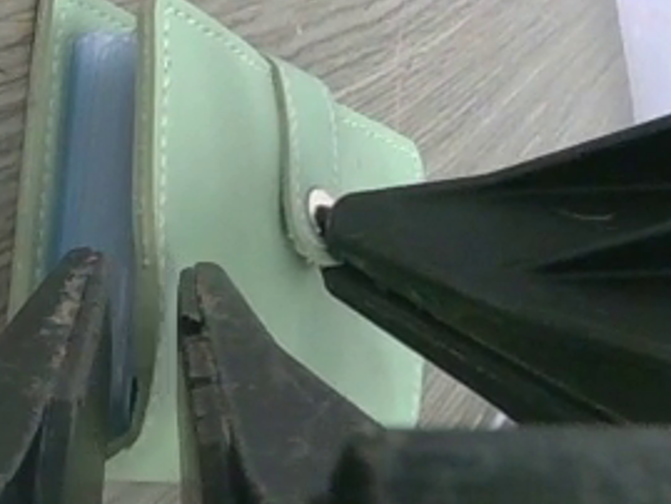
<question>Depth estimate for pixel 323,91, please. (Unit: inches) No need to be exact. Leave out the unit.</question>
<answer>8</answer>
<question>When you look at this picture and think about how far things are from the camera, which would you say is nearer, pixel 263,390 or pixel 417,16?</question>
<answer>pixel 263,390</answer>
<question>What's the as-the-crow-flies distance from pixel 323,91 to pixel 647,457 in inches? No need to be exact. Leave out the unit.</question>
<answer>7</answer>
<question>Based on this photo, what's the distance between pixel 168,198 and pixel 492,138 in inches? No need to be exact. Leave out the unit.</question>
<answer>10</answer>
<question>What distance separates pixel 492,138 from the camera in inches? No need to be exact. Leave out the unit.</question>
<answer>15</answer>
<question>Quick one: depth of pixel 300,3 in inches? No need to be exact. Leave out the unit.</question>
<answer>10</answer>
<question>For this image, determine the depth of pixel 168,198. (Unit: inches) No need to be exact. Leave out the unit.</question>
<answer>6</answer>
